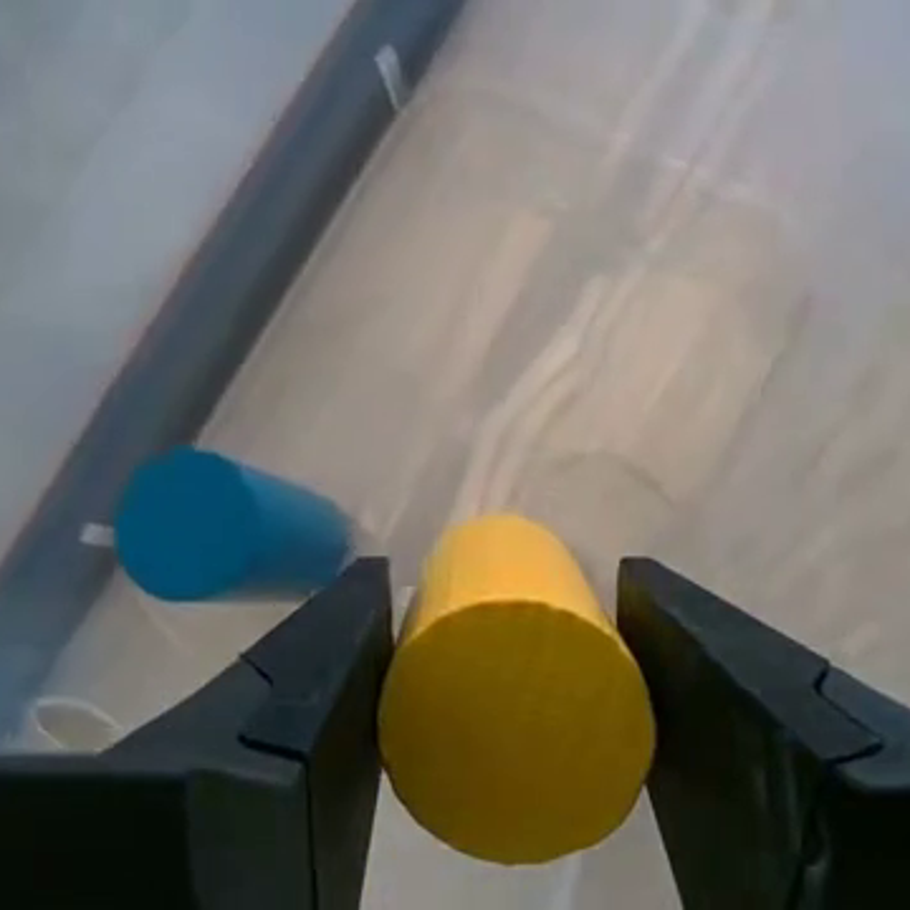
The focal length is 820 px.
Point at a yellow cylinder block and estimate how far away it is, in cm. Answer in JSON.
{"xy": [516, 688], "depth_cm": 8.1}
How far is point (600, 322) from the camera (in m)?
0.21
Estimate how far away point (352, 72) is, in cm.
21.5
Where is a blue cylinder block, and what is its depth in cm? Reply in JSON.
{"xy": [216, 521], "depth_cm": 15.5}
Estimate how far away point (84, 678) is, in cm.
22.1
